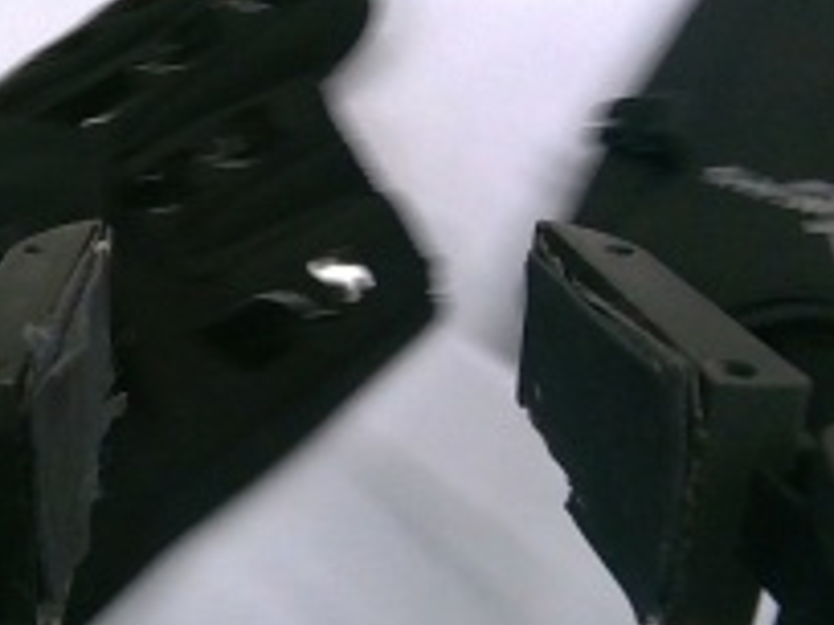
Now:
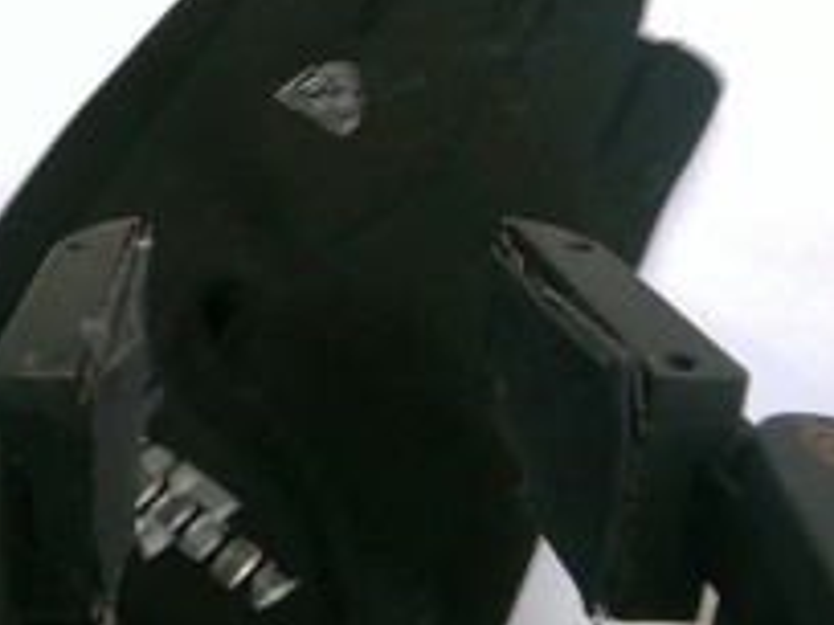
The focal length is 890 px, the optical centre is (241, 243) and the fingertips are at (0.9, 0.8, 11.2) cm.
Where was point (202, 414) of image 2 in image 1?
out of view
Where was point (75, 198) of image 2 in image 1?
[747, 20]
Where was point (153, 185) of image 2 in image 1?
[814, 14]
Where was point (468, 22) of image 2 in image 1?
out of view
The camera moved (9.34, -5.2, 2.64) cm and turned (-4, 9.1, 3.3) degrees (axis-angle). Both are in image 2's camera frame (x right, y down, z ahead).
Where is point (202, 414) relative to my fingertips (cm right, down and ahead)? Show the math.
In image 1: out of view, so can't triangulate
Depth by eye ~ 12.5 cm
Right of the camera = (x - centre x) * depth / focal length = (202 - 241) * 12.5 / 890 = -0.5 cm
Down from the camera = (y - centre y) * depth / focal length = (414 - 243) * 12.5 / 890 = 2.4 cm
From the fingertips = (right, down, depth) - fingertips = (-0.5, 2.4, 12.5) - (0.9, 0.8, 11.2) = (-1.4, 1.6, 1.3) cm
Between the fingers? no
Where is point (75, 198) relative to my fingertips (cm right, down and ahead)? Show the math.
In image 1: (747, 20)
Lens distortion: small
With the camera's turn undone = (747, 20) rotated by (4, -9.1, -3.3) degrees = (568, -52)
Parallax in x = 568 - 75 = 493 px
Pixels from centre = 568 - 241 = 327 px
Depth = (focal length * move right - pixels from centre * move ahead) / parallax = (890 * 9.34 - 327 * 2.64) / 493 = (8312.6 - 863.28) / 493 = 7449.32 / 493 = 15.1 cm
Right of the camera = (x - centre x) * depth / focal length = (75 - 241) * 15.1 / 890 = -2.8 cm
Down from the camera = (y - centre y) * depth / focal length = (198 - 243) * 15.1 / 890 = -0.8 cm
From the fingertips = (right, down, depth) - fingertips = (-2.8, -0.8, 15.1) - (0.9, 0.8, 11.2) = (-3.7, -1.6, 3.9) cm
Between the fingers? no
